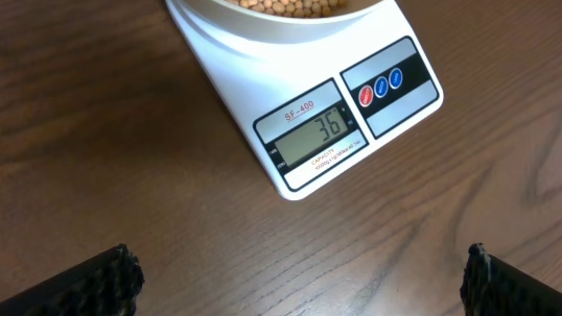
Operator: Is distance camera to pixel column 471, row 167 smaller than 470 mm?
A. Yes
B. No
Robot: A
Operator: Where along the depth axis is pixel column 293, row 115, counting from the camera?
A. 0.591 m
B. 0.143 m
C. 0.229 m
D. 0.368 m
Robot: C
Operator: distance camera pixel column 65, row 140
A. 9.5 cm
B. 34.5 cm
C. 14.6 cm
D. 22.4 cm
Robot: D
